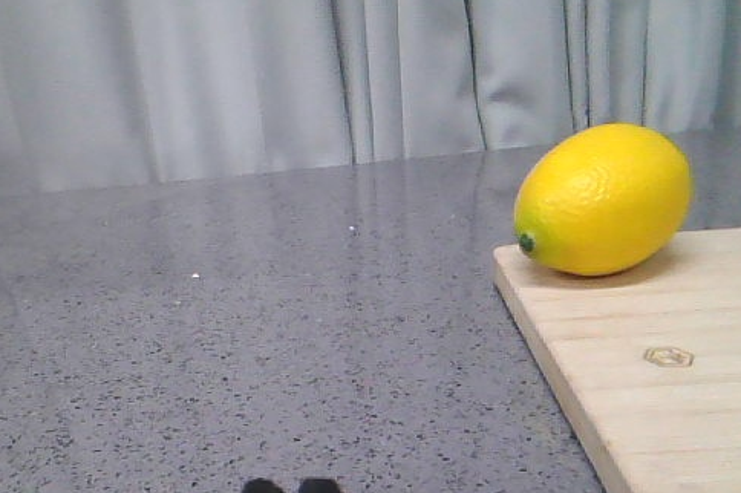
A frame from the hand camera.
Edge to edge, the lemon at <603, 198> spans 8 centimeters.
